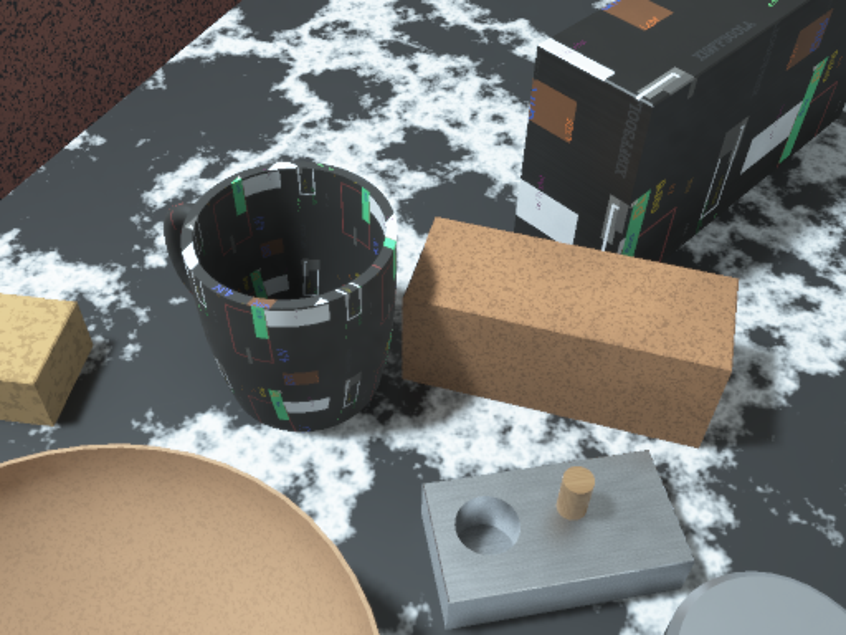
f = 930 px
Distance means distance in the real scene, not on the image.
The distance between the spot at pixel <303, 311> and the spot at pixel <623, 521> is 6.4 inches.
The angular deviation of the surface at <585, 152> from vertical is 0°.
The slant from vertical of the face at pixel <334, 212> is 1°.
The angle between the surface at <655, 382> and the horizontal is 90°.
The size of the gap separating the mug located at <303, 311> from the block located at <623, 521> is 2.3 inches.
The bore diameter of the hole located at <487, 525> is 1.1 inches.
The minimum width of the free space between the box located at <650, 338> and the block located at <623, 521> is 1.0 inches.
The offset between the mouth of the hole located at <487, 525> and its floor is 1.0 inches.
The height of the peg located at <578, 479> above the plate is 0.8 inches.
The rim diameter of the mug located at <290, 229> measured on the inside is 3.3 inches.
